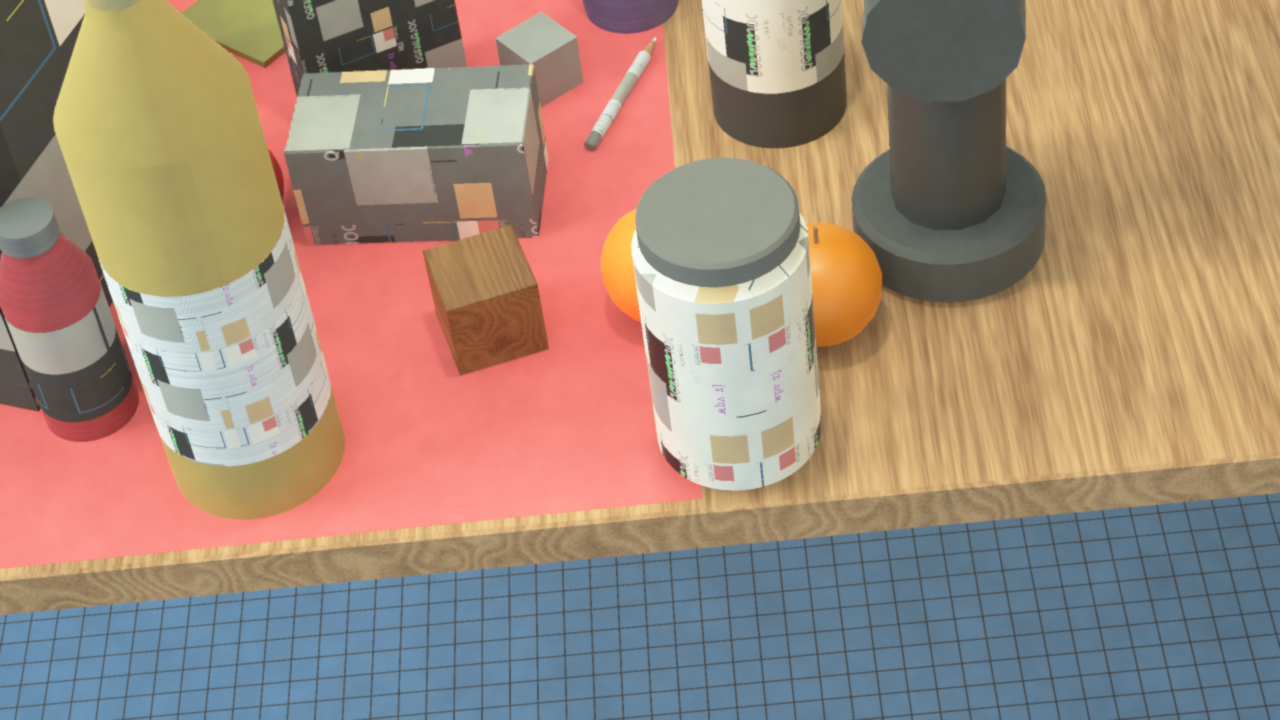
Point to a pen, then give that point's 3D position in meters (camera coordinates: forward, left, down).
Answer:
(619, 97), at (1.451, 0.012, -0.150)

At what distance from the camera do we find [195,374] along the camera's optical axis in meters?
1.189

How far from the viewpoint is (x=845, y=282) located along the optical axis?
1268 mm

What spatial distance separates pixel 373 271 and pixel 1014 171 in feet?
1.140

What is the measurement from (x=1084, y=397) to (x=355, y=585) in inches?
36.85

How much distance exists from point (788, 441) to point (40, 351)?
0.374 metres

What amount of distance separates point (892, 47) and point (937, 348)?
17.1 cm

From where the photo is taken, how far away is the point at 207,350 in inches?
46.37

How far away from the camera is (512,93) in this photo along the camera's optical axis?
1367mm

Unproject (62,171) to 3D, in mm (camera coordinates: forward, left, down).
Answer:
(1311, 297, -97)

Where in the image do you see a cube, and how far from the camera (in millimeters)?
[544, 54], 1443 millimeters

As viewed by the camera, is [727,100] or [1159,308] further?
[727,100]

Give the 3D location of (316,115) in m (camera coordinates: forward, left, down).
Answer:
(1.371, 0.174, -0.132)

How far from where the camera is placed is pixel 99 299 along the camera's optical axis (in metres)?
1.269

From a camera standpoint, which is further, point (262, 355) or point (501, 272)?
point (501, 272)

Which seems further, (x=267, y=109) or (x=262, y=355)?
(x=267, y=109)

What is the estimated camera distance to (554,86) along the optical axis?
146.1 centimetres

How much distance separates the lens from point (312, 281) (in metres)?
1.380

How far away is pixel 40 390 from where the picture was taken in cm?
129.1
